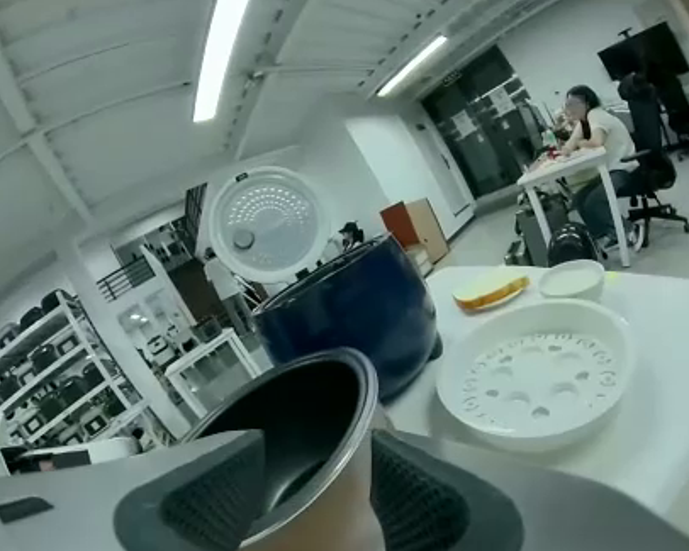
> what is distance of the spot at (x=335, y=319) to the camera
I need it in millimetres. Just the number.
309
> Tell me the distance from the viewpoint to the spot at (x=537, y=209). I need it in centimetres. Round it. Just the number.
154
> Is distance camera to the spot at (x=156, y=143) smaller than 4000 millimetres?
yes
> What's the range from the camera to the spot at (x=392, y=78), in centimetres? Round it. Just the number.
290
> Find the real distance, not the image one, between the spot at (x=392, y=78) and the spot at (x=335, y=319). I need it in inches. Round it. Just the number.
146
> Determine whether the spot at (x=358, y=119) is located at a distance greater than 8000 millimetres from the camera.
no
